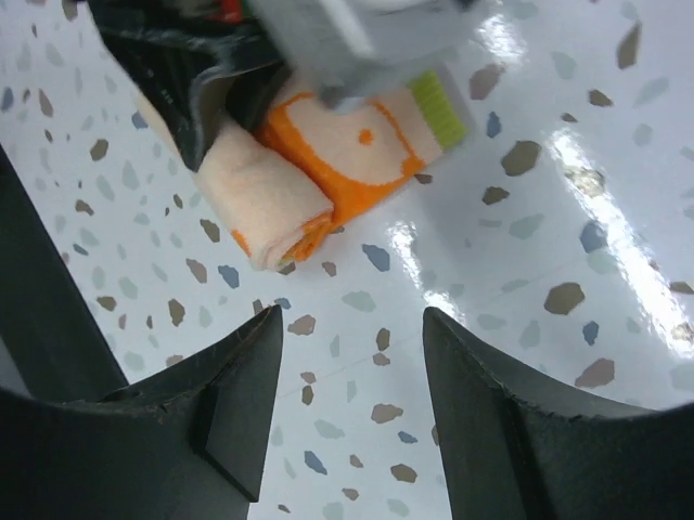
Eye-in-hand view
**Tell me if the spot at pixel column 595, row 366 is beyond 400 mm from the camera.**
No.

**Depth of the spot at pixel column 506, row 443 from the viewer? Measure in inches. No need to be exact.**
3 in.

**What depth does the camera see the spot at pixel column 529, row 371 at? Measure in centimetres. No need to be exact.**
9 cm.

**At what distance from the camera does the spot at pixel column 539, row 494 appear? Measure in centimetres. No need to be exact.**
6 cm.

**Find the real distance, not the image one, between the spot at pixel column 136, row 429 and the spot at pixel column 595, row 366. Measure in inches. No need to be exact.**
8 in.

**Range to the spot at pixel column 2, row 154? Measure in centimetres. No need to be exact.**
34 cm.

